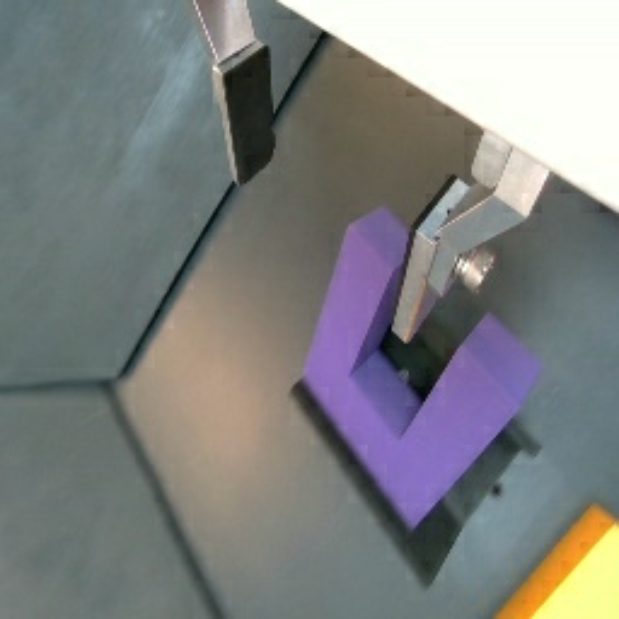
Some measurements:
- Measure how far the point at x=73, y=446 and the point at x=139, y=574 are from each other. (Unit: metres)
- 0.107 m
- What's the distance from my viewpoint to the fixture at x=443, y=429 (metres)?
- 0.185 m
- Tell me if the point at x=489, y=346 is nearer to the camera than 0.29 m. Write 1 for yes and 0 for no.
- 1
